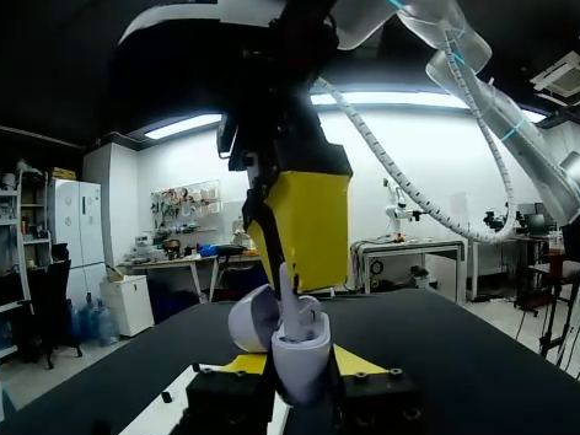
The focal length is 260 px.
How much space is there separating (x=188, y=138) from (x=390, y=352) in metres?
3.831

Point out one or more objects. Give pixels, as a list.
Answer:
- open-lidded earbud case [300,374]

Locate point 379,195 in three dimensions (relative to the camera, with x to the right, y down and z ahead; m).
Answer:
(1.058, -0.274, 2.978)

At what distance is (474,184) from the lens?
279.3cm

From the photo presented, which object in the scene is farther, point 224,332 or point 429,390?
point 224,332

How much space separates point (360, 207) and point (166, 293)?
270.7cm

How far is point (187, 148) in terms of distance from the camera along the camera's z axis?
348.1 centimetres

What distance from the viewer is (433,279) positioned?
9.499 feet

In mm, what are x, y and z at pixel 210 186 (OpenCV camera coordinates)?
(-1042, -429, 3307)

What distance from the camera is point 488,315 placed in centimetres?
184.3

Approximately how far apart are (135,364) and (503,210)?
3.971m

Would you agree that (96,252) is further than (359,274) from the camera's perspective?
Yes

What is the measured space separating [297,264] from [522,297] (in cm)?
304.2

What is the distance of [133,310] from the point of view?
2.231 meters

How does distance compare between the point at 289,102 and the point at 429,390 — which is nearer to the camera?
the point at 289,102

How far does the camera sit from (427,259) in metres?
2.924

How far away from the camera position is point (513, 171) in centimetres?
266.8

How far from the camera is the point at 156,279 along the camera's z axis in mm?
3155
